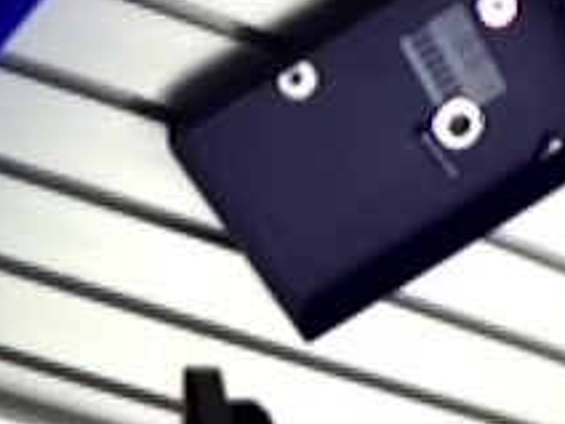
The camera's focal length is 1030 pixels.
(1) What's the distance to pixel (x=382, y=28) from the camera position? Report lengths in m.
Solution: 0.475 m from the camera.
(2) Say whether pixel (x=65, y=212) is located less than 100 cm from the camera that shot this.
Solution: yes
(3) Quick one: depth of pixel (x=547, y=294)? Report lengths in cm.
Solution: Depth: 55.2 cm.
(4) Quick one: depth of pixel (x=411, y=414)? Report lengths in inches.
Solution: Maybe 22.4 in.
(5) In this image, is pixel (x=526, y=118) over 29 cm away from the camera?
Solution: yes
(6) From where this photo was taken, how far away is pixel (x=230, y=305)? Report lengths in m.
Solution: 0.524 m or so.
